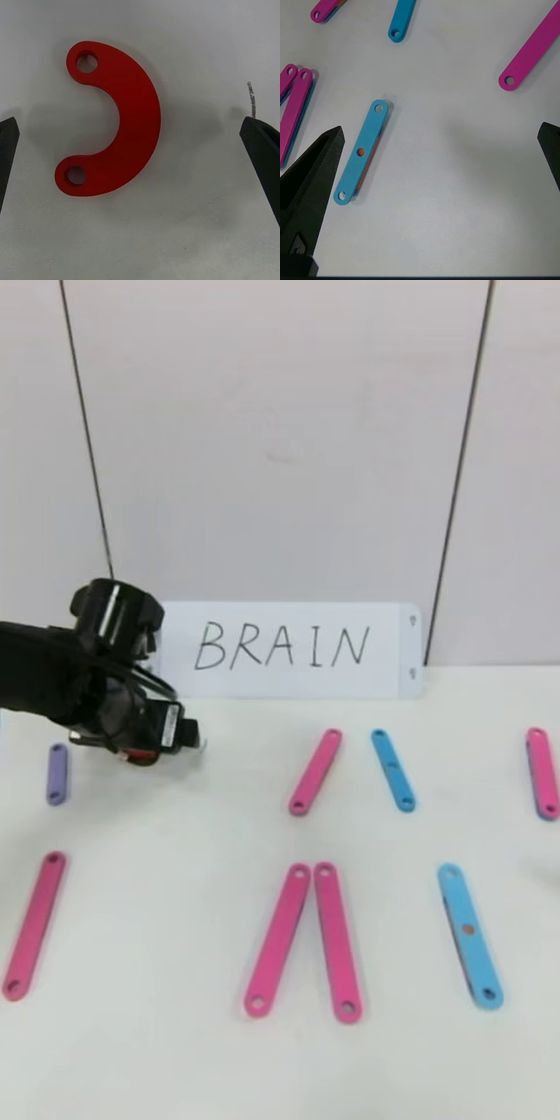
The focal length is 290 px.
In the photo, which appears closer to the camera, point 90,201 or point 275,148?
point 275,148

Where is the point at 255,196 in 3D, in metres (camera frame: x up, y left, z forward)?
(-0.027, -0.054, 0.142)

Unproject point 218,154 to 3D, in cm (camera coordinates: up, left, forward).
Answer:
(-0.7, -3.6, 14.0)

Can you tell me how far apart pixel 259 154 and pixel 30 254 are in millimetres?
110

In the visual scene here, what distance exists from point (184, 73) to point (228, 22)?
0.032 metres

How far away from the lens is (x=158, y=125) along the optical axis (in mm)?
129

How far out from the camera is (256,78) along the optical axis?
141mm

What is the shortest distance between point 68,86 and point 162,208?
0.072 m

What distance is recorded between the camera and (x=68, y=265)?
5.26 inches

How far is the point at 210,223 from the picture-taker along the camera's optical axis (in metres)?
0.140

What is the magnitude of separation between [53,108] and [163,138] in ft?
0.175

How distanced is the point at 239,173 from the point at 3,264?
0.120 metres

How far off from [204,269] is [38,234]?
81 mm

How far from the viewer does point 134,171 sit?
129 mm

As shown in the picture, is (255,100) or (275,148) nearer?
(275,148)

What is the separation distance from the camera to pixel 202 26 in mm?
138

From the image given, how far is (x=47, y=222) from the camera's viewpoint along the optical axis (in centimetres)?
13.2

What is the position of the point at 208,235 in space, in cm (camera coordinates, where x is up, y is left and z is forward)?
(-4.5, -3.2, 14.0)

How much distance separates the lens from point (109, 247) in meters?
0.135

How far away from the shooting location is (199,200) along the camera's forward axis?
13.9cm
